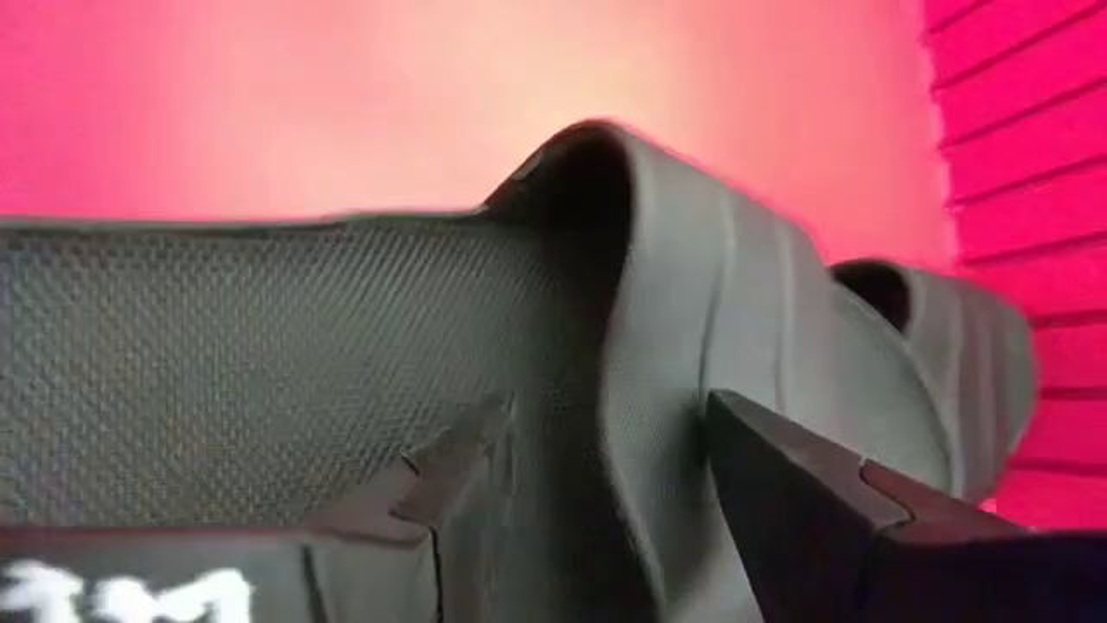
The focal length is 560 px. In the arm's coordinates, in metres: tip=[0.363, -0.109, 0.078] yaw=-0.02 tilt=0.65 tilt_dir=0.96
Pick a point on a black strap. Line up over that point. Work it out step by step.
Black strap: at (692, 329)
Going straight down, the gripper lands at: (609, 409)
Offset right in the picture ~ 0.013 m
Offset up in the picture ~ 0.015 m
Picture right, in the arm's axes = (cos(yaw), sin(yaw)) = (cos(-0.02), sin(-0.02)) = (1.000, -0.020)
Picture up, in the arm's axes = (-sin(yaw), cos(yaw)) = (0.020, 1.000)
Move = offset right * picture right + offset up * picture up = 0.013 * (1.000, -0.020) + 0.015 * (0.020, 1.000) = (0.013, 0.015) m
Target = tip + move = (0.363, -0.109) + (0.013, 0.015) = (0.376, -0.094) m
Length of the move = sqrt(0.013**2 + 0.015**2) = 0.01985 m
Lined up before the move (within 0.02 m)? 0.01985 < 0.02, so yes
